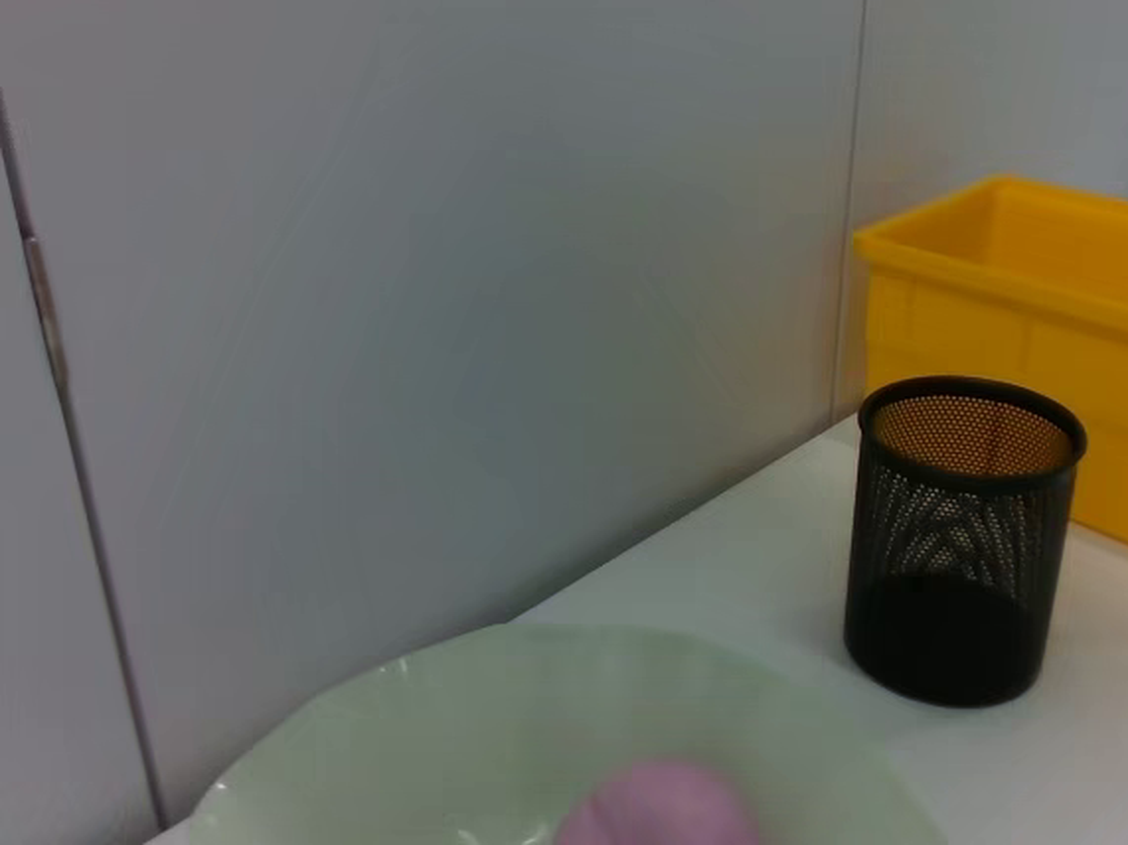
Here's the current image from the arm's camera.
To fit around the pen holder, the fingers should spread 3.0 inches.
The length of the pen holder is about 5.1 inches.
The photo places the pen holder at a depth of 17.2 inches.
